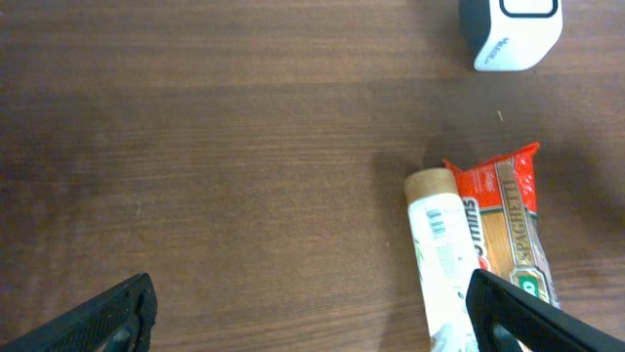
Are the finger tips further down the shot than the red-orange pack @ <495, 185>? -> Yes.
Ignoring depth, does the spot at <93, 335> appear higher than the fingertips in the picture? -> No.
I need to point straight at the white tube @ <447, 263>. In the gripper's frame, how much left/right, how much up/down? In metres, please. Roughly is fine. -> Right: 0.12 m, down: 0.11 m.
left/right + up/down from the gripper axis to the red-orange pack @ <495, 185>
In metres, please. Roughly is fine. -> Right: 0.17 m, down: 0.06 m.
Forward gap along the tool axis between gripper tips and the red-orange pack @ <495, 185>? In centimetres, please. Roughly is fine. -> About 19 cm.
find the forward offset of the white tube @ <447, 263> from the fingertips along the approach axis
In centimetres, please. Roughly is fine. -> About 14 cm.
